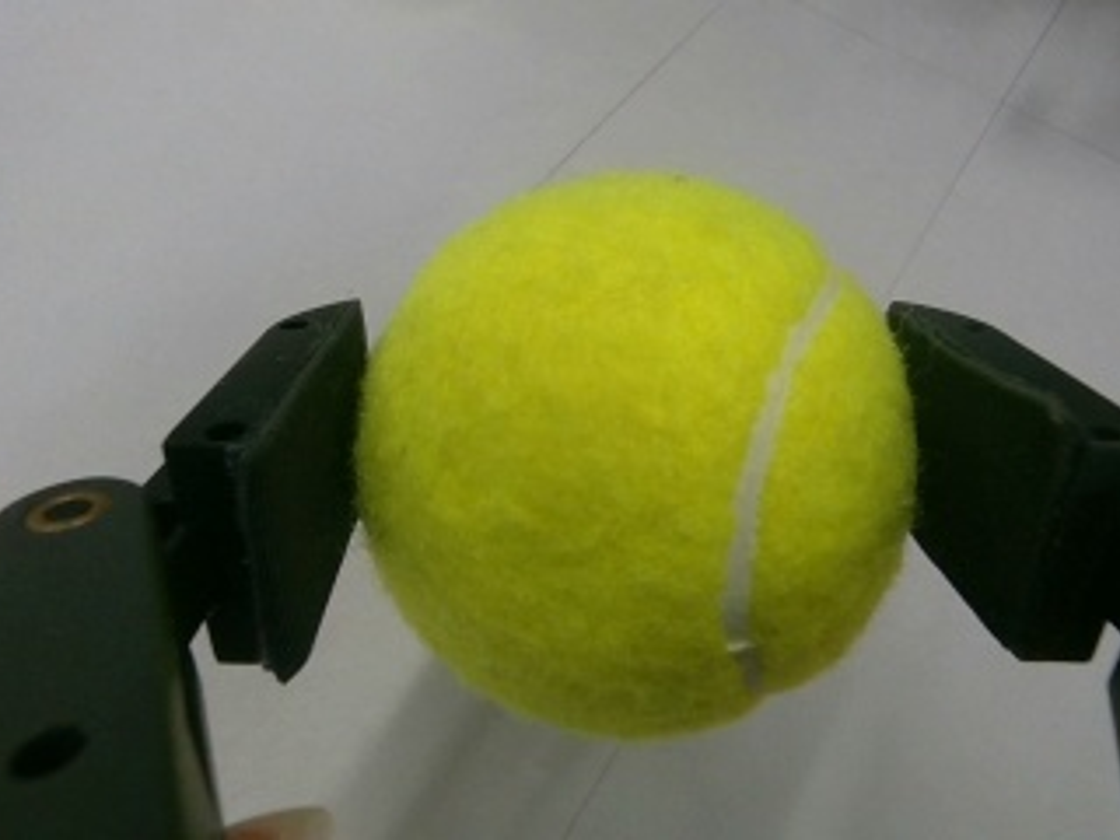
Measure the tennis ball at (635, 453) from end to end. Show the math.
Real span ≈ 6.6 cm
Edges: (635, 173), (635, 736)
Apparent span = 736 − 173 = 563 px
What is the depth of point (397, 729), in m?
0.138
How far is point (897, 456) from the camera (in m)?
0.087
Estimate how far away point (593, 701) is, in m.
0.085
